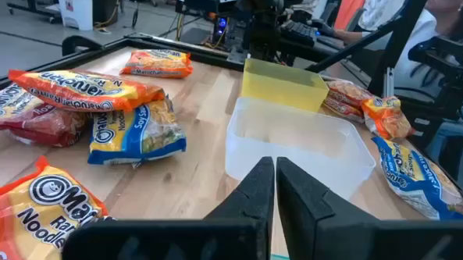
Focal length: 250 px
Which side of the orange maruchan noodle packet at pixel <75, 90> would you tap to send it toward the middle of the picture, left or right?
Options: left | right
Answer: left
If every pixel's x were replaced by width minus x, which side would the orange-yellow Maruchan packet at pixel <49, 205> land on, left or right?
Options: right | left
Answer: right
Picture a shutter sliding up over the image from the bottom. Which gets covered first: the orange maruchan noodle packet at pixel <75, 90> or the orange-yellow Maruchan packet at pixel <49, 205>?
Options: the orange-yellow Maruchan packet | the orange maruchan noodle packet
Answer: the orange-yellow Maruchan packet
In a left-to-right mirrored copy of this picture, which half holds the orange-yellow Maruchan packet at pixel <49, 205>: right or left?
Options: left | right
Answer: right
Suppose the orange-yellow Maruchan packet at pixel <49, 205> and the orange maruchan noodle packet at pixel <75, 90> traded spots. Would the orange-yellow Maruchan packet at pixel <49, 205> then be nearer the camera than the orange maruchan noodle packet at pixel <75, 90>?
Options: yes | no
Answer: no
